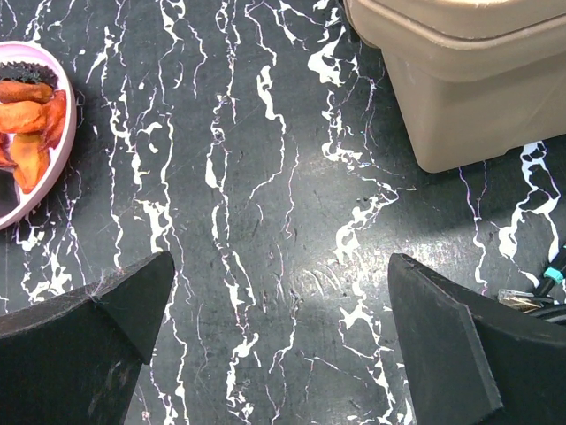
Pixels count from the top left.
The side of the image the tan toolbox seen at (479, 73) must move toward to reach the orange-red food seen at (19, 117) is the left.
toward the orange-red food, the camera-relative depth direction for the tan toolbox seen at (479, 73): farther
